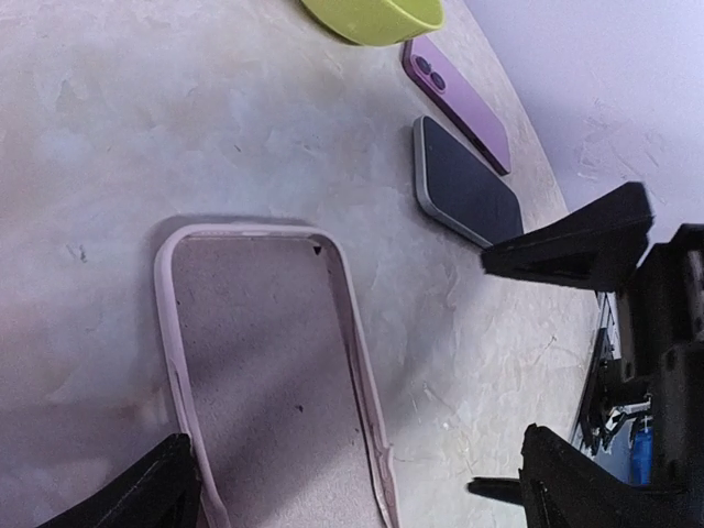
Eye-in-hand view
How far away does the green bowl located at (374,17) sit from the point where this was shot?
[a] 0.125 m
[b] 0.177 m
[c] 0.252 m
b
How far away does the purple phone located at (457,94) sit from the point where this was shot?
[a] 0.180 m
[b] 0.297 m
b
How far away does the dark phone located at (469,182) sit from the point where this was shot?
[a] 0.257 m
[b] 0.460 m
a
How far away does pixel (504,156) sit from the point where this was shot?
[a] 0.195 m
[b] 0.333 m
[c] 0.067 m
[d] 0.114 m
b
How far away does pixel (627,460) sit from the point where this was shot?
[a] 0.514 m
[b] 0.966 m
a
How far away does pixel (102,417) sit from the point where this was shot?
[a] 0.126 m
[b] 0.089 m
b
